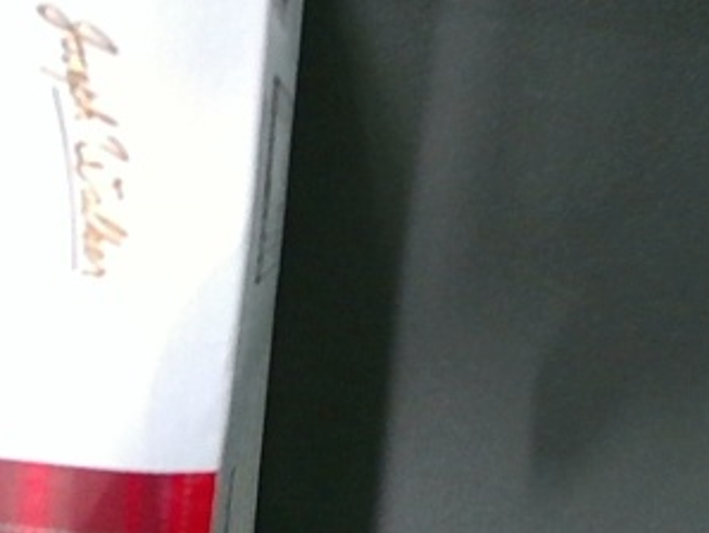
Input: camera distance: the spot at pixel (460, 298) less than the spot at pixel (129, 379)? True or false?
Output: False
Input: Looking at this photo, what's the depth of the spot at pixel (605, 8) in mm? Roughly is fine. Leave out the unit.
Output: 182
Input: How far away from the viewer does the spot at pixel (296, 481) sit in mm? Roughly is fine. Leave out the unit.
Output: 191
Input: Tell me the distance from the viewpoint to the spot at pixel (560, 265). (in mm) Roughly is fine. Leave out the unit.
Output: 186
